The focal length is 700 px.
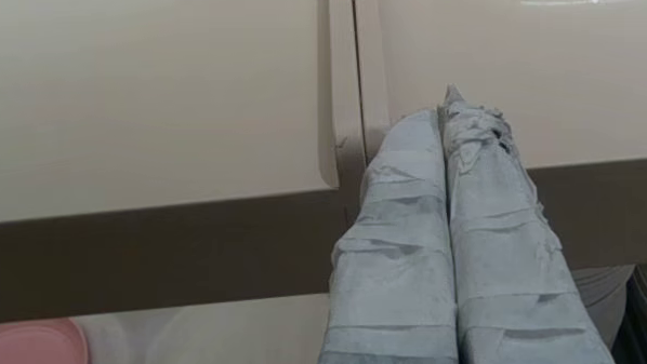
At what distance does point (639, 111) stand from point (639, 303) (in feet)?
1.50

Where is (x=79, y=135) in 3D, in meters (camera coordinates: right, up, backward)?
(-0.135, 0.026, -0.399)

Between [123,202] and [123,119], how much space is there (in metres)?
0.07

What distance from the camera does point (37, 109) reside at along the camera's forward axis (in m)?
0.42

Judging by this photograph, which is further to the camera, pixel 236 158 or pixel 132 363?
pixel 132 363

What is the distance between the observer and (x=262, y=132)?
1.251ft

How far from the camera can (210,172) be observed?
0.36 metres

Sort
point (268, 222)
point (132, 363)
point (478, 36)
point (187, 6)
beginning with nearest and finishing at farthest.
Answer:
point (268, 222) → point (478, 36) → point (187, 6) → point (132, 363)

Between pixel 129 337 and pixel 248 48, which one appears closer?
pixel 248 48

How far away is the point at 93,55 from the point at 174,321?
0.40 metres

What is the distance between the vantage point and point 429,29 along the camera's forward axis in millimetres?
434

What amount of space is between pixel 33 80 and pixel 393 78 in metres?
0.23

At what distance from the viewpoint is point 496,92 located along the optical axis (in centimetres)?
38.0

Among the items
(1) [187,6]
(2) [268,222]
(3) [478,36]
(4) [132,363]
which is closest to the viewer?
(2) [268,222]

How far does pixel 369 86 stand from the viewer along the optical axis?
14.06 inches

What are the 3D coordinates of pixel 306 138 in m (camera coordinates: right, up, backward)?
(-0.009, 0.023, -0.373)

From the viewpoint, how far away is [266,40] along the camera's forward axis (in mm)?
448

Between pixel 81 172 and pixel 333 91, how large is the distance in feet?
0.46

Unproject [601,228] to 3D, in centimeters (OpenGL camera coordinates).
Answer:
(14.7, -2.5, -35.8)

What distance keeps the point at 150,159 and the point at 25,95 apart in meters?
0.11

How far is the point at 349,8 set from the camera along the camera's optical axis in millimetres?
413

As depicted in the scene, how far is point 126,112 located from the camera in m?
0.41

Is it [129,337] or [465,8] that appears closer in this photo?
[465,8]
